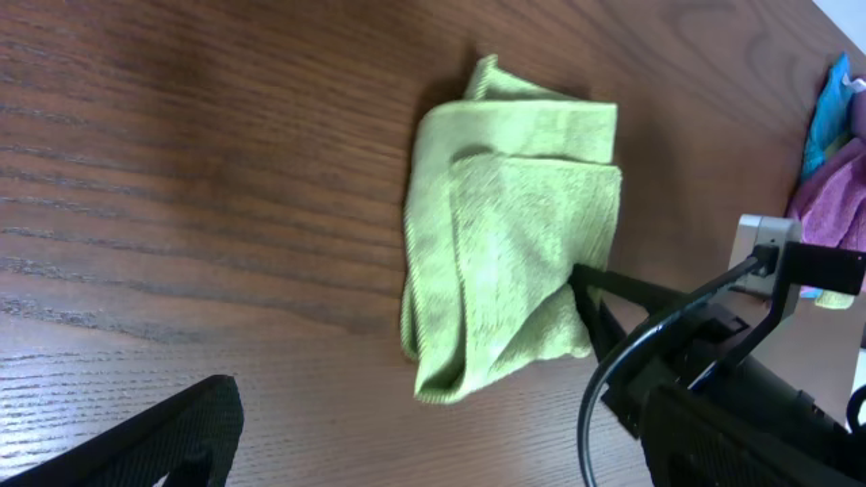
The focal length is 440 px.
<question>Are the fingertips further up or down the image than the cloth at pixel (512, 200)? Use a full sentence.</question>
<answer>The fingertips are further down in the image.</answer>
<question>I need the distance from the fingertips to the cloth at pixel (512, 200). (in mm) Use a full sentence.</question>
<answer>The gap from the gripper tips to the cloth at pixel (512, 200) is around 181 mm.</answer>
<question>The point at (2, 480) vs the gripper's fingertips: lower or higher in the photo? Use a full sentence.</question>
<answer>In the photo, the point at (2, 480) appears lower than the gripper's fingertips.</answer>
